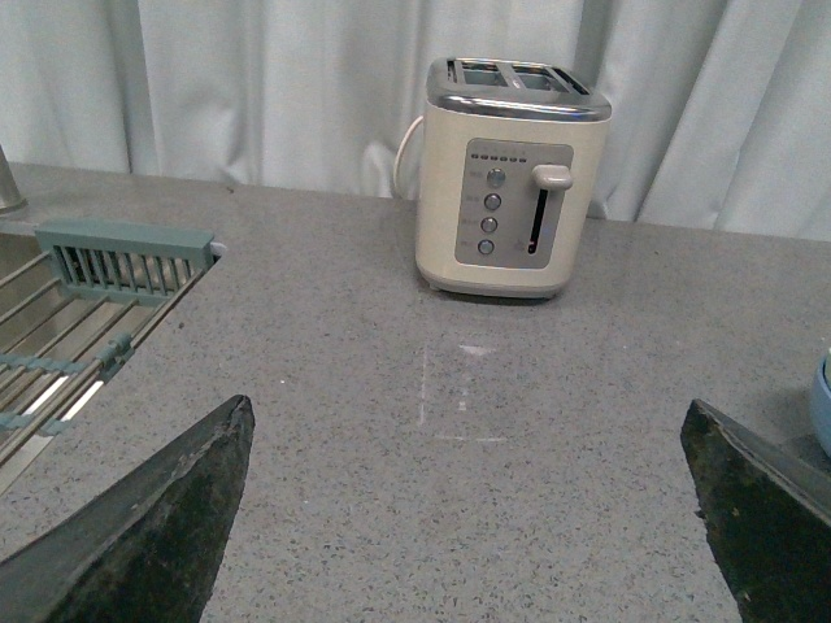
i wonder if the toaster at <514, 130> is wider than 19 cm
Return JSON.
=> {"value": false}
